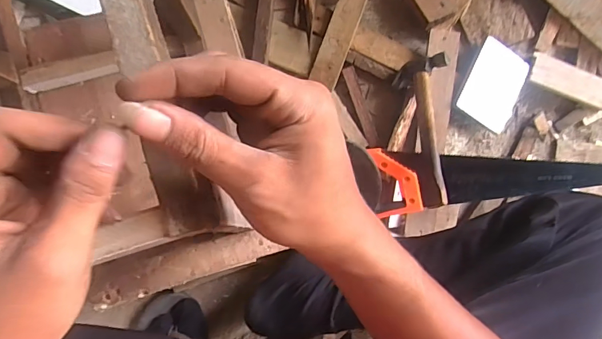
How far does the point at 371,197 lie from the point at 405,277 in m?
0.417

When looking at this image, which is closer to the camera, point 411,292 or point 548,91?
point 411,292

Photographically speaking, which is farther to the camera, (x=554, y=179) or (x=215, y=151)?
(x=554, y=179)

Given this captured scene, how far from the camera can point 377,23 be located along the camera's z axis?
0.738 meters

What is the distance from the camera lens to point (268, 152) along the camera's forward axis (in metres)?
0.208

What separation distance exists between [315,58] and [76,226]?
57.7cm

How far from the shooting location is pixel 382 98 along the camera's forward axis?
71.3cm

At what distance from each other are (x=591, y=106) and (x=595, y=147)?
7.8cm

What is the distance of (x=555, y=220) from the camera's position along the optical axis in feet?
1.488

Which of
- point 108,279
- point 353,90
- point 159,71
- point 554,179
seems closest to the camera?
point 159,71

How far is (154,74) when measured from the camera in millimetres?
192

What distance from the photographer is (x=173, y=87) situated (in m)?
0.198

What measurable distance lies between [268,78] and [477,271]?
1.193 feet

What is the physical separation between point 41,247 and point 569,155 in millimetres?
808

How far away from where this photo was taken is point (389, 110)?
0.711 meters

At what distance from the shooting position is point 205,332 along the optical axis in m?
0.680

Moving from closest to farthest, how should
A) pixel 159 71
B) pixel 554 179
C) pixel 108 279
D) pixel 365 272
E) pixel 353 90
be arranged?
pixel 159 71
pixel 365 272
pixel 108 279
pixel 554 179
pixel 353 90

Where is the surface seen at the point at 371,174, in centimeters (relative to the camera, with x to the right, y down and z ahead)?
(11.0, 0.7, 64.4)

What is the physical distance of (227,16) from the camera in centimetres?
52.6

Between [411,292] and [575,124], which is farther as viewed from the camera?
[575,124]

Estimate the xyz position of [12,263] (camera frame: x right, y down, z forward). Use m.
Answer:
(-0.110, 0.037, 0.181)

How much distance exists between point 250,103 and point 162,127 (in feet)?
0.130

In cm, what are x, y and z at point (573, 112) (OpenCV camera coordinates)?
(50.4, -10.5, 73.5)
